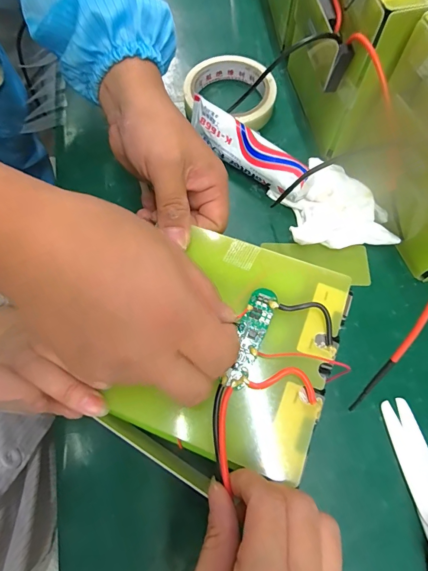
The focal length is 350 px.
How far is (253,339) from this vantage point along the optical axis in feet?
0.71

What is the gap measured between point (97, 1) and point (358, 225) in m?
0.26

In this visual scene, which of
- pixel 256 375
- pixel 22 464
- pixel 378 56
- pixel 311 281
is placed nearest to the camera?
pixel 256 375

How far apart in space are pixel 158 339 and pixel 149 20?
22.7 cm

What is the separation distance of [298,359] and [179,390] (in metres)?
0.08

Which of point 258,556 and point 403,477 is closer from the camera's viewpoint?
point 258,556

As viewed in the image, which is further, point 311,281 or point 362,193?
point 362,193

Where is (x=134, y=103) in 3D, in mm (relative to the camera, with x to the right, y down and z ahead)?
(-54, -123, 236)

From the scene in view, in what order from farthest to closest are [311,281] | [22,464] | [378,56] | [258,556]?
[22,464] > [378,56] > [311,281] > [258,556]

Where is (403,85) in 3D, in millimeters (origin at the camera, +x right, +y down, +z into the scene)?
(137, -144, 252)

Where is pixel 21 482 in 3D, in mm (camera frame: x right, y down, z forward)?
(-167, 171, 302)

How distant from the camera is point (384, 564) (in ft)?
0.77

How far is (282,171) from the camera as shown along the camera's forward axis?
32.0 centimetres

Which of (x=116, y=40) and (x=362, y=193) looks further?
(x=362, y=193)

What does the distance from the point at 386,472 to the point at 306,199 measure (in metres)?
0.23

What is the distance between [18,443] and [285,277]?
28.5 cm

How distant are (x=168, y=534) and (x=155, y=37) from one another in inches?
13.89

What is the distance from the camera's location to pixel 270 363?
8.42 inches

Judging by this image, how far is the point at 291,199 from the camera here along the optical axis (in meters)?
0.33

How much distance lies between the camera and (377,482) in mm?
254

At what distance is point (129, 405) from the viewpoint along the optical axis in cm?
20.7

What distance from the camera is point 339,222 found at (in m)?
0.31

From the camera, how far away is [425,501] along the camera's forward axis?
9.63 inches
